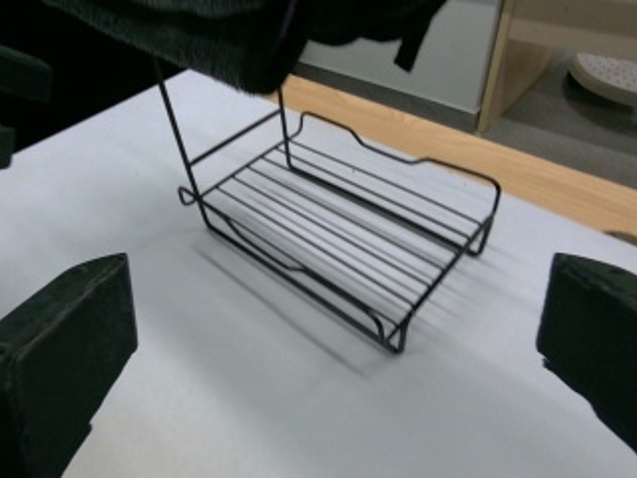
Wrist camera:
Need depth of the spot at (464, 447) from the camera. Answer in centimeters. -> 23.8 cm
What's the camera's distance to the spot at (632, 459), in centimeters? -> 23.1 cm
how much further back is the spot at (624, 166) compared to the spot at (508, 180)
Answer in centimeters. -> 92.2 cm
Next, the distance between the spot at (508, 180) and the spot at (500, 128). Answer in centimeters. -> 123.8 cm
